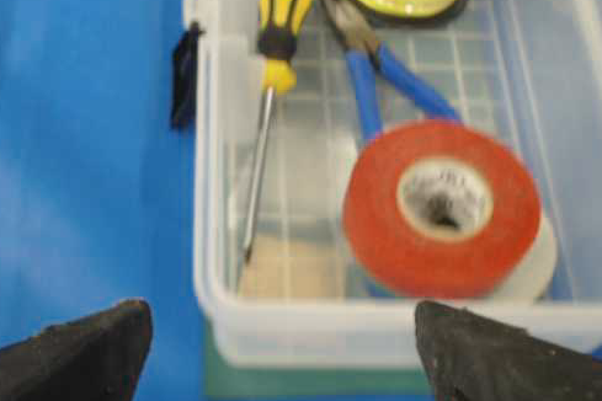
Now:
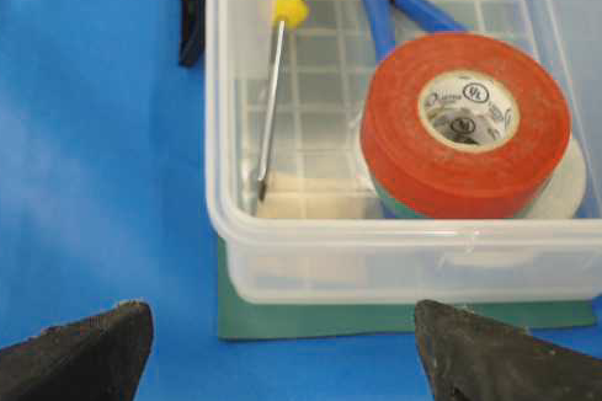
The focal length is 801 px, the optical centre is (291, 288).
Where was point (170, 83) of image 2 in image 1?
[162, 145]
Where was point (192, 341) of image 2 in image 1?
out of view
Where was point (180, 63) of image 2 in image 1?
[171, 126]
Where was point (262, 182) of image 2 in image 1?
[248, 248]
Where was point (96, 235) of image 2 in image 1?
[88, 295]
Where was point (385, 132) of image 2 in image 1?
[366, 216]
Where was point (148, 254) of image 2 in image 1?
hidden
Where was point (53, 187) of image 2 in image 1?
[47, 247]
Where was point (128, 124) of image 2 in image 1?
[121, 186]
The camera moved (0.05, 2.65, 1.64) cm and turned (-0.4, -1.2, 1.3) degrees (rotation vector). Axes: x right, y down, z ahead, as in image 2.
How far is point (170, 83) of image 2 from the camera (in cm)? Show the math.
In image 1: (162, 145)
Lens distortion: small
Without the rotation = (162, 145) rotated by (0.4, 1.2, -1.3) degrees = (176, 142)
Shift in y = 142 − 83 = 59 px
Pixels from centre = 142 − 288 = -146 px
Depth = (focal length × move down − pixels from centre × move ahead) / shift = (801 × 2.65 − (-146) × 1.64) / 59 = (2122.65 − (-239.44)) / 59 = 2362.09 / 59 = 40.0 cm
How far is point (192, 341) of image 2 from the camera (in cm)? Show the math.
In image 1: out of view, so can't triangulate
Estimated depth ≈ 33.6 cm
